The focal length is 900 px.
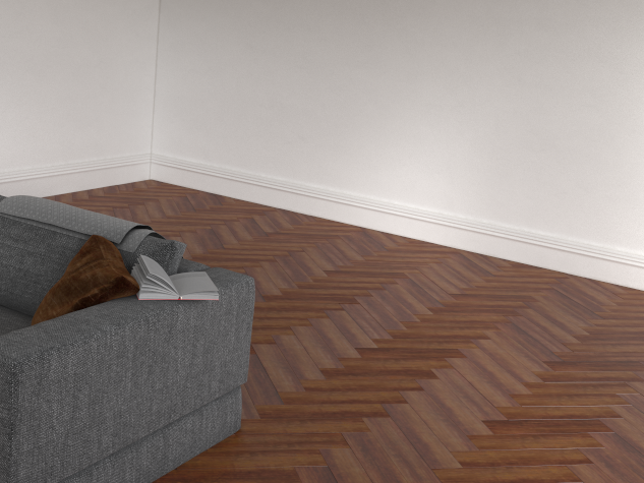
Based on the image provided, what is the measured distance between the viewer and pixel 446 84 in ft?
22.6

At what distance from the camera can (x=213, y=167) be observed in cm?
801

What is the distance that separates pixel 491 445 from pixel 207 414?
3.96 feet

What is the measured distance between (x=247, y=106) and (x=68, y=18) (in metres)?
1.64

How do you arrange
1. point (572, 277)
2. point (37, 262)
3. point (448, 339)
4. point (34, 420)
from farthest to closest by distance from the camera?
point (572, 277), point (448, 339), point (37, 262), point (34, 420)

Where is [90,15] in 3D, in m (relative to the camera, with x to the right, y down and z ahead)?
(-1.88, -1.84, 7.28)

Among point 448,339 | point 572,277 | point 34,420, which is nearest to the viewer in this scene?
point 34,420

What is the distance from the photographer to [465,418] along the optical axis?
397 cm

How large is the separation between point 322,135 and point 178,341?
4558mm

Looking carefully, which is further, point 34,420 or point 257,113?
point 257,113

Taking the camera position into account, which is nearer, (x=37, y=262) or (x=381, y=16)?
(x=37, y=262)

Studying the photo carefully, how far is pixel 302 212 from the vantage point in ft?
25.0

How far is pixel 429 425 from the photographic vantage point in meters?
3.85

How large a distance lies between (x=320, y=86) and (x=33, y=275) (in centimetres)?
428

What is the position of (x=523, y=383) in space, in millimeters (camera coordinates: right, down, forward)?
(977, 695, 4450)

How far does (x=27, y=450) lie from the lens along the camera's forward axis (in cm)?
252

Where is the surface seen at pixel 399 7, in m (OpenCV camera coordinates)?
(0.58, -1.77, 6.95)

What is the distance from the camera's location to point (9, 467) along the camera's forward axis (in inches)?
97.6

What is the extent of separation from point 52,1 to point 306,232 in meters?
2.65

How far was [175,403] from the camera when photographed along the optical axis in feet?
10.3

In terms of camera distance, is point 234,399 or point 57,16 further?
point 57,16

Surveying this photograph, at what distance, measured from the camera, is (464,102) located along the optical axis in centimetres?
683

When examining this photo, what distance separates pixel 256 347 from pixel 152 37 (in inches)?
173
